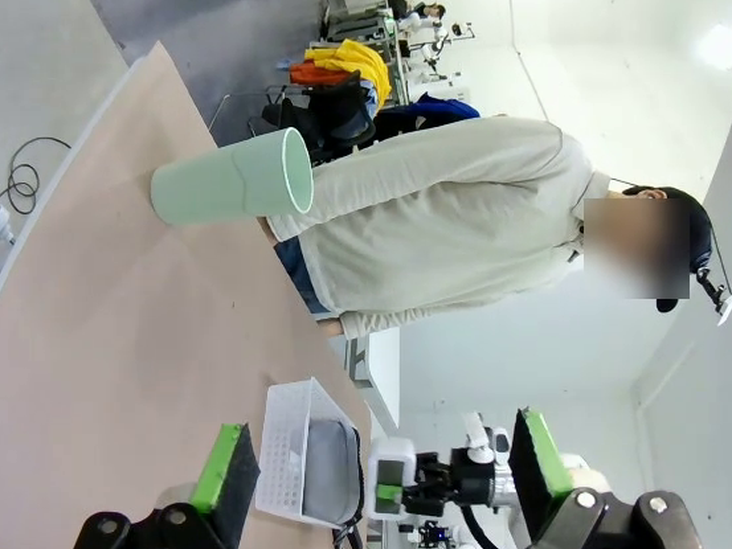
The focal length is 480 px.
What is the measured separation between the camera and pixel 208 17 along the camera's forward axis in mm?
2152

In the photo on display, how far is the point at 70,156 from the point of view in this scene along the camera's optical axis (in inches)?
14.09

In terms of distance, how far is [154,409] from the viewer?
0.439m

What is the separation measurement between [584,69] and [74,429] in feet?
17.510

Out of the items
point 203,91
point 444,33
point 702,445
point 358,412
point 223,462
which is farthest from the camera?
point 444,33

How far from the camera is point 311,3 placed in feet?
13.076

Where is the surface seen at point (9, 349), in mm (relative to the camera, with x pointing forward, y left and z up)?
(277, 257, -54)

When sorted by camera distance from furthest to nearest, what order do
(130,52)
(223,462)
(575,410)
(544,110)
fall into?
(544,110)
(575,410)
(130,52)
(223,462)

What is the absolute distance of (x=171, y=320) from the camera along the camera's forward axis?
489mm

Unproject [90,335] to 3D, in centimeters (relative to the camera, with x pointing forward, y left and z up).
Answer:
(36.6, 23.8, -5.2)

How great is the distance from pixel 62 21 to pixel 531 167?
1.461m

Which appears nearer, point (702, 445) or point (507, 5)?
point (702, 445)

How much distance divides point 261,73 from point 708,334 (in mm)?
3154

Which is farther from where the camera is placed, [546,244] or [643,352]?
[643,352]

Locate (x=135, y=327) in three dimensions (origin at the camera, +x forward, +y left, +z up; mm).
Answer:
(430, 225, -51)

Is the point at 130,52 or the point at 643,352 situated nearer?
the point at 130,52

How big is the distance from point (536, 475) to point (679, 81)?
215.18 inches

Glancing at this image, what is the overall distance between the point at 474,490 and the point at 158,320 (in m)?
0.508

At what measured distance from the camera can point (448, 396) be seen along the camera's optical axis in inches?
150.62

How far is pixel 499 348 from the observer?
328.8cm

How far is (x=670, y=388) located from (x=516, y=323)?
48.83 inches

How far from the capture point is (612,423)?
11.104 feet

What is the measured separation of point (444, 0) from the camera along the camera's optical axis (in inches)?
182.42
